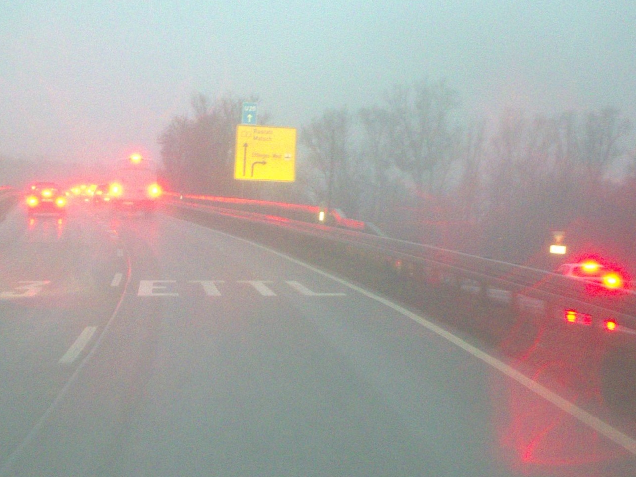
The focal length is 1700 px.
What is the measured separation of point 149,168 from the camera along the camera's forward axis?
2720 inches

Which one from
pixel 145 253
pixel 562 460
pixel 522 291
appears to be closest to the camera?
pixel 562 460

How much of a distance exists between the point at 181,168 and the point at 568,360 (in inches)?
2171

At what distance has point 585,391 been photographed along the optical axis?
42.6ft

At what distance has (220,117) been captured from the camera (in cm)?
6926

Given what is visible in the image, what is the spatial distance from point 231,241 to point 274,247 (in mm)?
1784

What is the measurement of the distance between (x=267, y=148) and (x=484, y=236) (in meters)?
12.0

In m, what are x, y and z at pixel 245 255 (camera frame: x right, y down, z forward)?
(-2.98, 0.70, 69.45)

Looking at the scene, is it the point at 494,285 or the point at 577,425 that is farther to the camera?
the point at 494,285

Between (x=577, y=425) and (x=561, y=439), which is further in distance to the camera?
(x=577, y=425)

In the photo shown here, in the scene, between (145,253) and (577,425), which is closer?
(577,425)

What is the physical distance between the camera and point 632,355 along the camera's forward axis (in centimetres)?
1610

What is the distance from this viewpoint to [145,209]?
2719 inches

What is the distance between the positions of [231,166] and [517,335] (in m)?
52.1

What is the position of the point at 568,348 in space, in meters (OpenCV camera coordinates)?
(2.38, 1.04, 16.24)

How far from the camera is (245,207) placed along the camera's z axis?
69403mm

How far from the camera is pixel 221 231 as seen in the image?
69355mm

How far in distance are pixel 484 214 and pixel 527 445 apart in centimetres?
6585

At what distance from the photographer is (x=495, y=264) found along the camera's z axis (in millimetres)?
75824

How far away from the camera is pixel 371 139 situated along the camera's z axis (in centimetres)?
6924

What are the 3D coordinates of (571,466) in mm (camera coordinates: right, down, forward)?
(1427, 1273, 9626)

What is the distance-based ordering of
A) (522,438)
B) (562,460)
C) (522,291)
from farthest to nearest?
(522,291) > (522,438) > (562,460)

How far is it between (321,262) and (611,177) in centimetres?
1437
